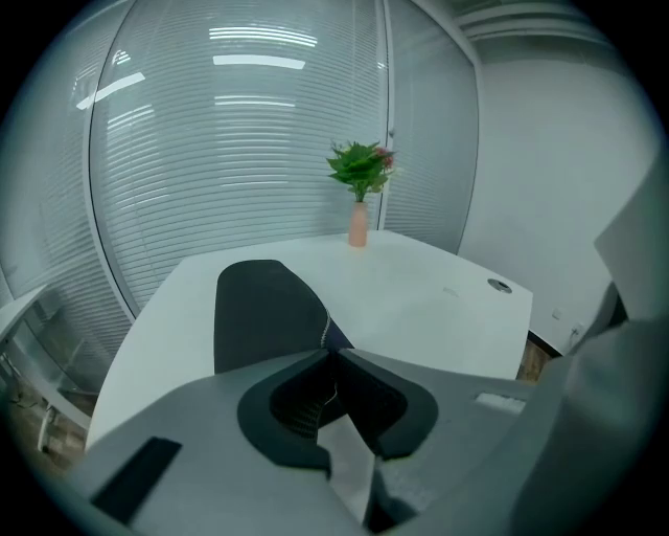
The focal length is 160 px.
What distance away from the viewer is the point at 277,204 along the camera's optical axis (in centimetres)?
49.6

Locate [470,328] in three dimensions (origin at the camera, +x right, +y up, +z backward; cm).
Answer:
(20.7, -9.3, -18.8)

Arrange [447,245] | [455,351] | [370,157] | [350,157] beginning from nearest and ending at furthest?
[455,351], [370,157], [350,157], [447,245]

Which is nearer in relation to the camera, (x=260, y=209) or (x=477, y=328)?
(x=477, y=328)

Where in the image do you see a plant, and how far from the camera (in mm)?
(359, 223), 457 mm

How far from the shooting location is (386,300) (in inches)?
9.89

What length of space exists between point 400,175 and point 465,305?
2.248ft

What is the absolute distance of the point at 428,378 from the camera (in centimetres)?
6.0

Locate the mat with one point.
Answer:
(261,313)

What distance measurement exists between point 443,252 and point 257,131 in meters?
0.72

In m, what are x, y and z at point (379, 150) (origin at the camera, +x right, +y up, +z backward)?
(0.130, 0.339, -0.386)

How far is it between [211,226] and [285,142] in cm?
36.2

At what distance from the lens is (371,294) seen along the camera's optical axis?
0.878 feet

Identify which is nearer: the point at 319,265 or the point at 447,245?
the point at 319,265

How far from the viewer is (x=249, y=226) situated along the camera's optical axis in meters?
0.48

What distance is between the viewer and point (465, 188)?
100.9cm

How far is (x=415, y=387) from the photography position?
5.6 centimetres

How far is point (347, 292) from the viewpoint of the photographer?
27.1 centimetres

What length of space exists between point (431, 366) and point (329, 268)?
0.867ft
